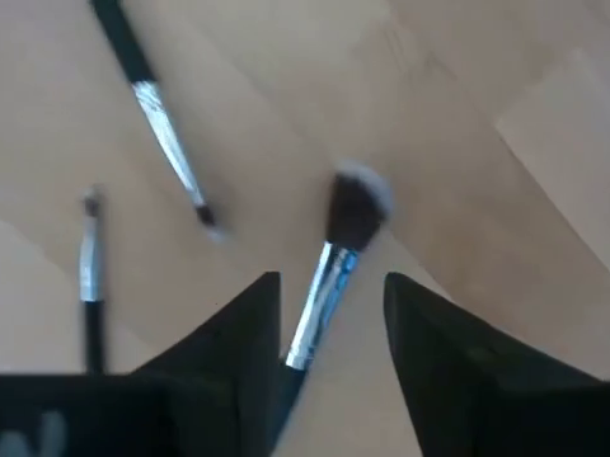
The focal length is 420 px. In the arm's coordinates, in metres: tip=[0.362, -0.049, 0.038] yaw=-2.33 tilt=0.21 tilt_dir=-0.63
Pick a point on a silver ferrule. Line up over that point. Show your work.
Silver ferrule: pixel (339, 259)
Where the gripper would land: (330, 268)
Gap right in the picture ≈ 0.004 m
Gap up in the picture ≈ 0.003 m
Picture right, in the arm's axes = (cos(yaw), sin(yaw)) = (cos(-2.33), sin(-2.33)) = (-0.688, -0.725)
Picture up, in the arm's axes = (-sin(yaw), cos(yaw)) = (0.725, -0.688)
Move = gap right × picture right + gap up × picture up = 0.004 × (-0.688, -0.725) + 0.003 × (0.725, -0.688) = (-0.001, -0.005) m
Target = tip + move = (0.362, -0.049) + (-0.001, -0.005) = (0.361, -0.054) m
Distance to move = √((-0.001)² + (-0.005)²) = 0.005 m
Lined up before the move (within 0.02 m)? 0.005 < 0.02, so yes
